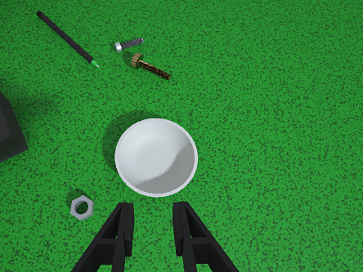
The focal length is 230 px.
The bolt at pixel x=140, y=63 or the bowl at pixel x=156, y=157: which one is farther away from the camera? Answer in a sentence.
As for the bolt at pixel x=140, y=63 and the bowl at pixel x=156, y=157, the farther away is the bolt.
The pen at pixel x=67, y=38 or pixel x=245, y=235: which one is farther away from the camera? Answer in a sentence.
As for the pen at pixel x=67, y=38 and pixel x=245, y=235, the farther away is the pen at pixel x=67, y=38.
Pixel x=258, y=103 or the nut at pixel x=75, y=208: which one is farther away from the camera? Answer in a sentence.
As for pixel x=258, y=103 and the nut at pixel x=75, y=208, the farther away is pixel x=258, y=103.
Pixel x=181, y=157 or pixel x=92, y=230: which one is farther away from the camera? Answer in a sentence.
As for pixel x=181, y=157 and pixel x=92, y=230, the farther away is pixel x=181, y=157.
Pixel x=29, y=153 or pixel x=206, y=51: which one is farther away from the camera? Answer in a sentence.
As for pixel x=29, y=153 and pixel x=206, y=51, the farther away is pixel x=206, y=51.
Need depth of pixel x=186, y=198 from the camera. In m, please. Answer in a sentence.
The estimated depth of pixel x=186, y=198 from the camera is 0.232m.
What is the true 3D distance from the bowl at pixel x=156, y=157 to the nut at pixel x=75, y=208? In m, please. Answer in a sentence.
Between the bowl at pixel x=156, y=157 and the nut at pixel x=75, y=208, the distance is 0.092m.
